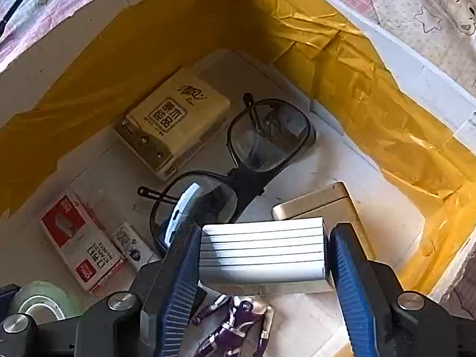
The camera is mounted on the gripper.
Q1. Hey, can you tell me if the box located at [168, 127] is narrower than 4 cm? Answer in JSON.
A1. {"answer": false}

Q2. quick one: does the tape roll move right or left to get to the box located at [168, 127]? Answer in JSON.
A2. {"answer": "right"}

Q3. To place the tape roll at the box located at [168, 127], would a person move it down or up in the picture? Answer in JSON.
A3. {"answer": "up"}

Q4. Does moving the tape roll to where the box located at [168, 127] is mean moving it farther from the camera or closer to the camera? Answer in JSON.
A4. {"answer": "farther"}

